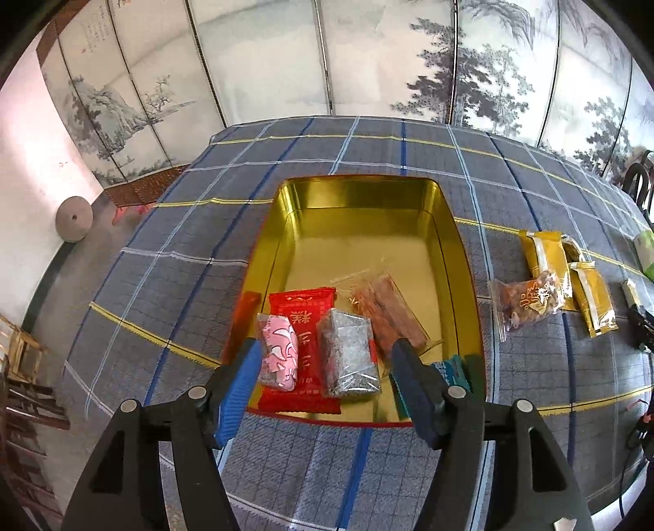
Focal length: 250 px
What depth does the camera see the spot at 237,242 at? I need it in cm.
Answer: 28.7 cm
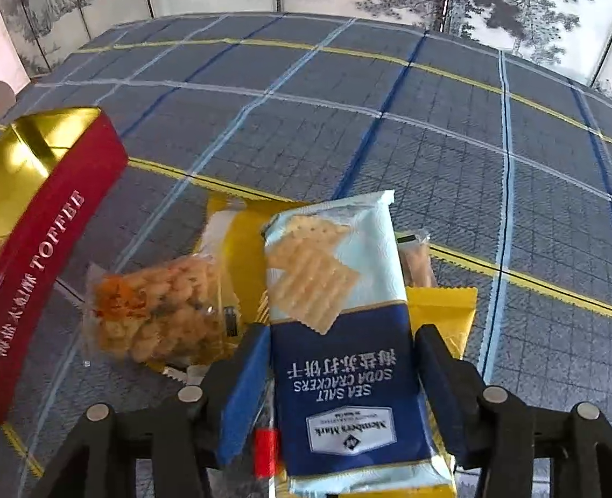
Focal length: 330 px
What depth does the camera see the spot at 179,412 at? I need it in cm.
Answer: 7.1 cm
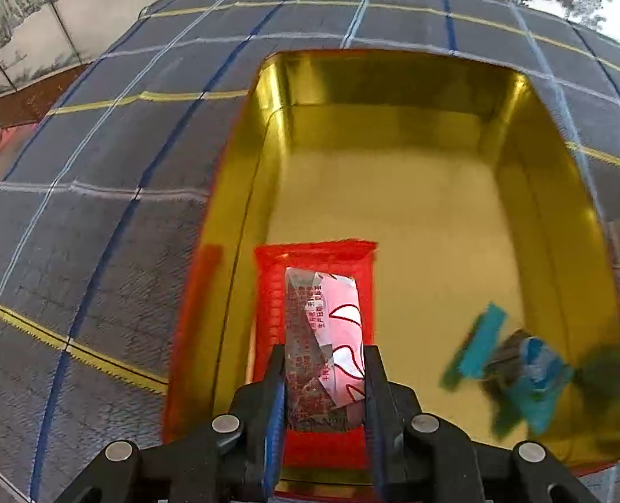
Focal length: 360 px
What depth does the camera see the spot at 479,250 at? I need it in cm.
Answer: 17.8 cm
